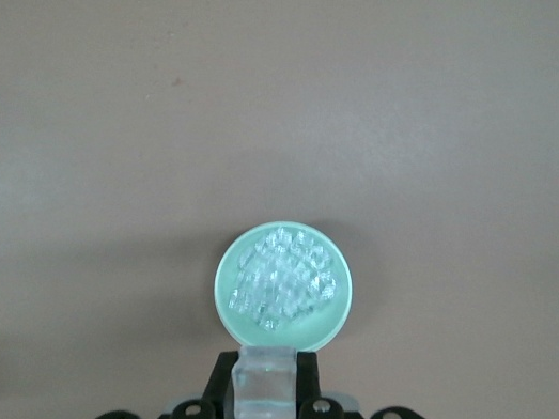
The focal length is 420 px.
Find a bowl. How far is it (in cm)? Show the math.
Pixel: (226, 286)
Edge pixels: (215, 279), (352, 290)
Apparent size = √((352 - 215)² + (290 - 279)²) = 137 px
Physical size ≈ 13.4 cm
Depth = focal length · physical size / apparent size = 420 · 13.4 / 137 = 41.1 cm
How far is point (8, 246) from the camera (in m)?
0.459
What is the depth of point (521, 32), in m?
0.429
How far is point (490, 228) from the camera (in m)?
0.448
